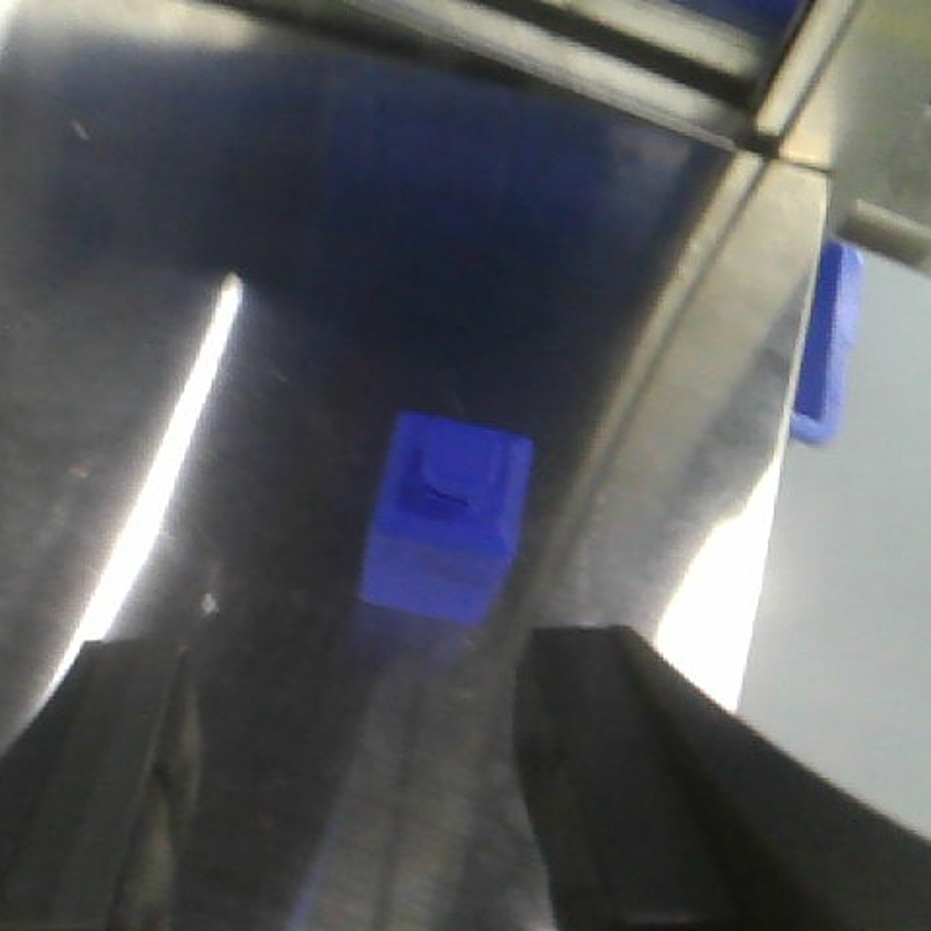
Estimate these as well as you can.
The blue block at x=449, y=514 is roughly 5 cm across.
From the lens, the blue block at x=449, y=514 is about 31 cm away.
